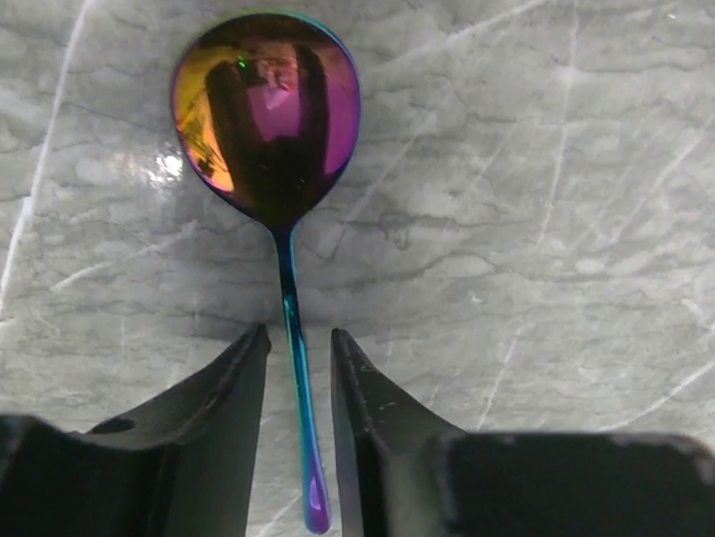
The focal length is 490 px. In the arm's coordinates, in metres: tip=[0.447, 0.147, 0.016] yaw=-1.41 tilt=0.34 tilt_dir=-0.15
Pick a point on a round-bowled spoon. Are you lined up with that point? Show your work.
Round-bowled spoon: at (267, 102)
Where the gripper would land: (297, 337)
Gap right in the image: about -0.006 m
Gap up in the image: about 0.072 m
Image right, in the arm's axes = (cos(yaw), sin(yaw)) = (cos(-1.41), sin(-1.41)) = (0.160, -0.987)
Image up, in the arm's axes = (-sin(yaw), cos(yaw)) = (0.987, 0.160)
Move = gap right * image right + gap up * image up = -0.006 * (0.160, -0.987) + 0.072 * (0.987, 0.160) = (0.070, 0.017) m
Target = tip + move = (0.447, 0.147) + (0.070, 0.017) = (0.517, 0.164) m
Distance to move = sqrt(0.070^2 + 0.017^2) = 0.072 m
Lined up (within 0.02 m)? 0.072 >= 0.02, so no
